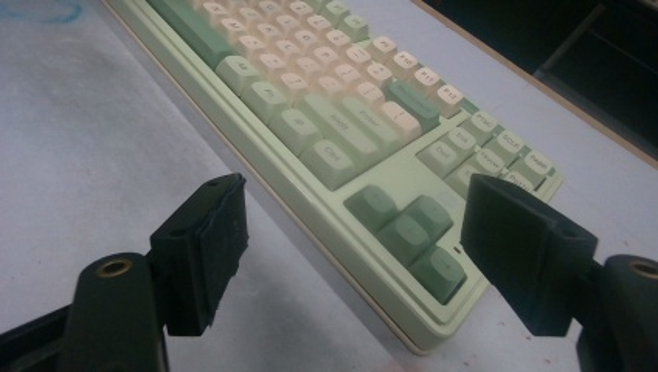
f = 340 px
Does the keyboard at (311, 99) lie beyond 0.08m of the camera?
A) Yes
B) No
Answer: A
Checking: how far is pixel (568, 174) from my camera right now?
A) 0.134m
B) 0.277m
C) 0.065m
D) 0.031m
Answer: B
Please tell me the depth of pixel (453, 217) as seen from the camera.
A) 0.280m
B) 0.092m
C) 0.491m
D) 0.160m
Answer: D
